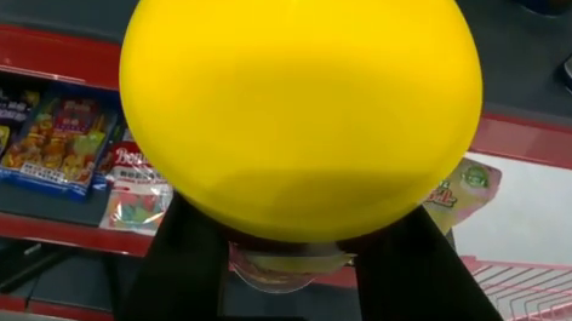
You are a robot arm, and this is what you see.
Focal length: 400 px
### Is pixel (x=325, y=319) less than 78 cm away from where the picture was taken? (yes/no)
no

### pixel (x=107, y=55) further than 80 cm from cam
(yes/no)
no

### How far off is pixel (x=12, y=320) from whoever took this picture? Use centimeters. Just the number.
94.7

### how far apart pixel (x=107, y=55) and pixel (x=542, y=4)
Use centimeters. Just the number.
49.9

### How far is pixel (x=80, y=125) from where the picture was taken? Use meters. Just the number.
0.711

